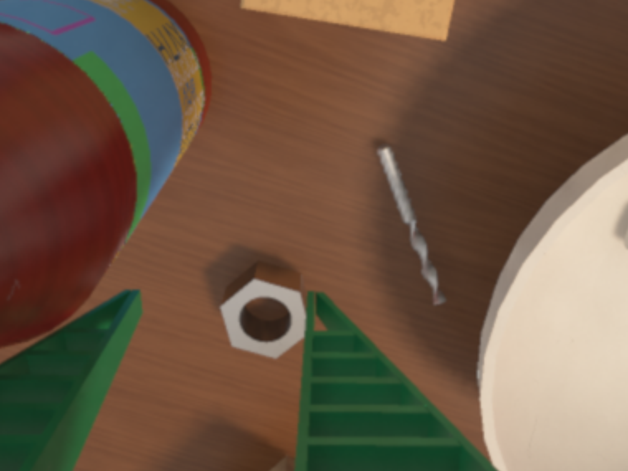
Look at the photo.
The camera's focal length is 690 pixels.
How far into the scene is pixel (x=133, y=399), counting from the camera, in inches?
From the viewpoint of this photo, pixel (x=133, y=399) is 9.9 in away.
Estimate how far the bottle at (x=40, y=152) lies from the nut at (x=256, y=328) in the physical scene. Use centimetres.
The distance separating the nut at (x=256, y=328) and the bottle at (x=40, y=152) is roughly 14.0 cm.
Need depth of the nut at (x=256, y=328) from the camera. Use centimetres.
The distance between the lens and the nut at (x=256, y=328) is 23.1 cm.
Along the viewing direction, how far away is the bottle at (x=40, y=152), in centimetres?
The bottle at (x=40, y=152) appears at a camera distance of 9.9 cm.
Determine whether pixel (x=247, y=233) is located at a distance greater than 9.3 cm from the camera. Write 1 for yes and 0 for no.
1
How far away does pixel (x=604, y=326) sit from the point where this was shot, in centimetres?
From the lens, pixel (x=604, y=326) is about 23.1 cm away.
